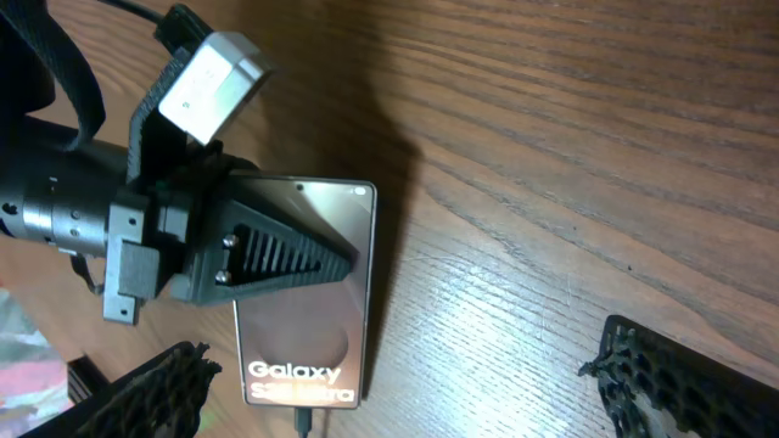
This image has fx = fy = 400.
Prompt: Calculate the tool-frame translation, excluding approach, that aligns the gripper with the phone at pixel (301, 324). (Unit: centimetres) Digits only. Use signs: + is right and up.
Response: -5.0, -8.2

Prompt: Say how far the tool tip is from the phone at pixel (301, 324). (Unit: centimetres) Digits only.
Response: 14.9

